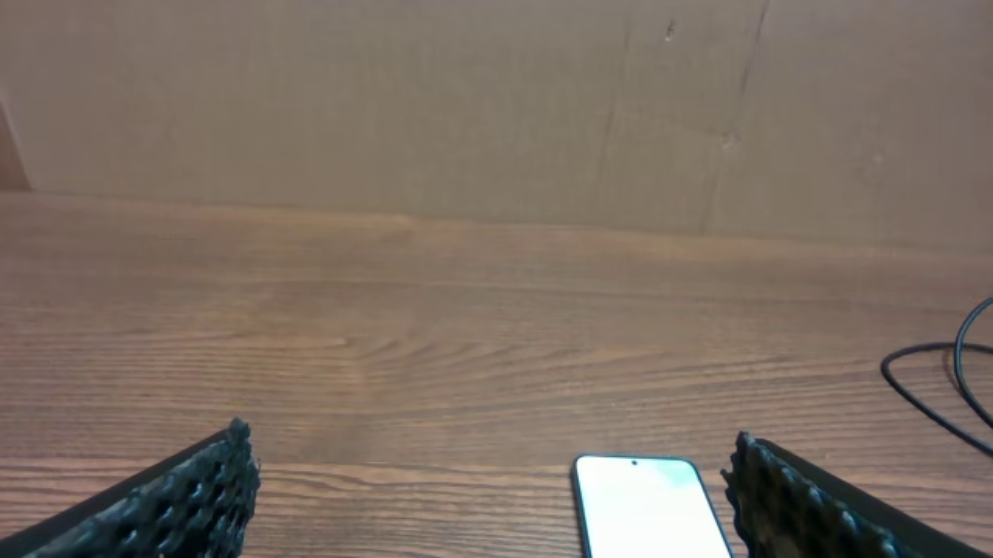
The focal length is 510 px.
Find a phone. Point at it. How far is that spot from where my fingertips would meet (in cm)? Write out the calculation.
Where the fingertips would meet: at (492, 458), depth: about 9.5 cm
Phone: at (643, 502), depth: about 28.4 cm
Forward = object depth - fingertip depth = 28.4 - 9.5 = 18.9 cm
Right of the fingertips: about 8.3 cm
Down from the fingertips: about 9.3 cm
Total distance = sqrt(forward^2 + right^2 + down^2) = sqrt(18.9^2 + 8.3^2 + 9.3^2) = 22.6 cm
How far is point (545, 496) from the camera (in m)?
0.287
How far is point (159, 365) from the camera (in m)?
0.355
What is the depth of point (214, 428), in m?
0.309
